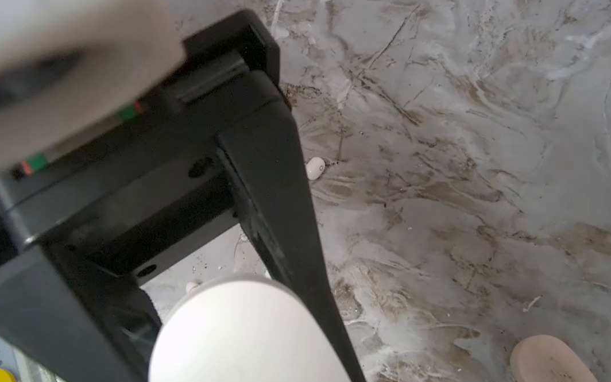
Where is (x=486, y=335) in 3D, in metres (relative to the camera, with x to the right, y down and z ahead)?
(0.144, 0.108, 0.294)

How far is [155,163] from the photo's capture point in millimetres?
93

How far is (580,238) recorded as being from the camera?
314 mm

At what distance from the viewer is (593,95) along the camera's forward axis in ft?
1.20

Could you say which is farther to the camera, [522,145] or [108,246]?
[522,145]

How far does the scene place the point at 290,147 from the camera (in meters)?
0.10

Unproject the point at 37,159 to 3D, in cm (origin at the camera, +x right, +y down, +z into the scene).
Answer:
(-6.0, -0.6, 8.9)

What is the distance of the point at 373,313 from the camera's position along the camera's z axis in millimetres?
315

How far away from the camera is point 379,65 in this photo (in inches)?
16.49

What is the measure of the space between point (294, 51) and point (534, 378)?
14.45 inches

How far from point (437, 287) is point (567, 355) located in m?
0.10

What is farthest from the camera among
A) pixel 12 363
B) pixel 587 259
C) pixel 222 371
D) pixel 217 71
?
pixel 12 363

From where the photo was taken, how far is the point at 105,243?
106 millimetres

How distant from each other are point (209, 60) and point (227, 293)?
0.194 feet

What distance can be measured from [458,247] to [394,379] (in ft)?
0.39

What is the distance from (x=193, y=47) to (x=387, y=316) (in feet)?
0.87

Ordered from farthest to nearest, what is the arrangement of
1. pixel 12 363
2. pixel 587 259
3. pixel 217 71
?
pixel 12 363
pixel 587 259
pixel 217 71

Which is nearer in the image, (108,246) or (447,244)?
(108,246)

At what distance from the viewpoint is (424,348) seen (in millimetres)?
297

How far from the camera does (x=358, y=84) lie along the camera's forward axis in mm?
413

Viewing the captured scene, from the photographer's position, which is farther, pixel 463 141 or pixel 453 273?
pixel 463 141

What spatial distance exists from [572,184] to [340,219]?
20.2 centimetres

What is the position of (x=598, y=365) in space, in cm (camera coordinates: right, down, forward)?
(22.0, 12.3, 27.4)
